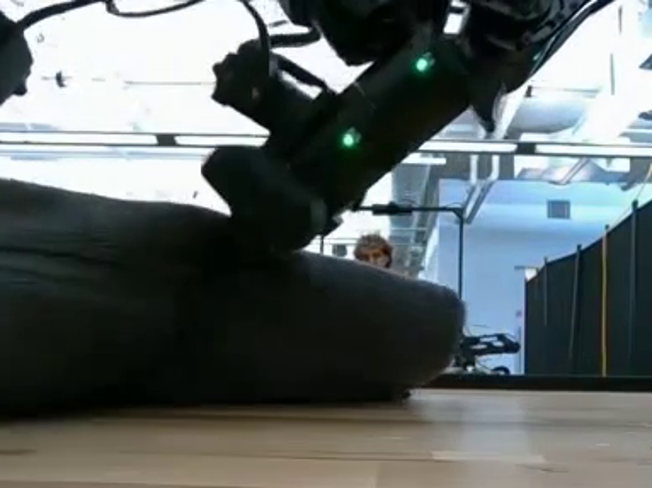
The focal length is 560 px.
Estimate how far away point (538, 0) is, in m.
0.306
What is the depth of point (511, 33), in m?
0.315
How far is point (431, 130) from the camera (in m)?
0.331
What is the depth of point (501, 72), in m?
0.348
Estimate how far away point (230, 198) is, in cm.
26.7
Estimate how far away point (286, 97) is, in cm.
31.9
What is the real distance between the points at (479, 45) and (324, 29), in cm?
9.3
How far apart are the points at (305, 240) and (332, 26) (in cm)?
13.9
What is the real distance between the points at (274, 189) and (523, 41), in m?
0.168
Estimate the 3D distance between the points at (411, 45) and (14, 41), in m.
0.200
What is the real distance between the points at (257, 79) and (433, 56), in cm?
9.6
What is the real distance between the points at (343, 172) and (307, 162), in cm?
2.1
